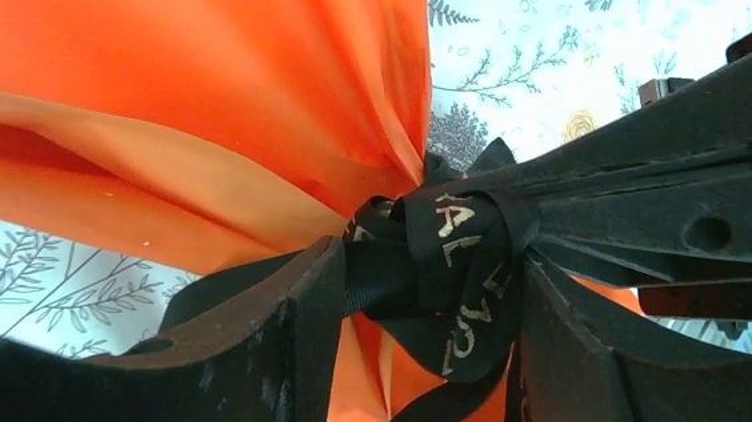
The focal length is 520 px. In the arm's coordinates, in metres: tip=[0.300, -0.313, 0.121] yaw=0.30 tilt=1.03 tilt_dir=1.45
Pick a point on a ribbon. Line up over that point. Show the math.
Ribbon: pixel (454, 265)
Spot straight below the gripper: (426, 250)
Gap right in the picture ≈ -0.006 m (measured in the arm's xy plane; from this camera angle, the point appears right of the landing spot)
Gap up in the picture ≈ -0.002 m
Picture right, in the arm's axes = (cos(yaw), sin(yaw)) = (cos(0.30), sin(0.30)) = (0.955, 0.296)
Picture up, in the arm's axes = (-sin(yaw), cos(yaw)) = (-0.296, 0.955)
Move = gap right × picture right + gap up × picture up = -0.006 × (0.955, 0.296) + (-0.002) × (-0.296, 0.955) = (-0.005, -0.004) m
Goal = tip + move = (0.300, -0.313) + (-0.005, -0.004) = (0.295, -0.317) m
Length of the move = √((-0.005)² + (-0.004)²) = 0.006 m
Lined up before moving (within 0.02 m)? 0.006 < 0.02, so yes
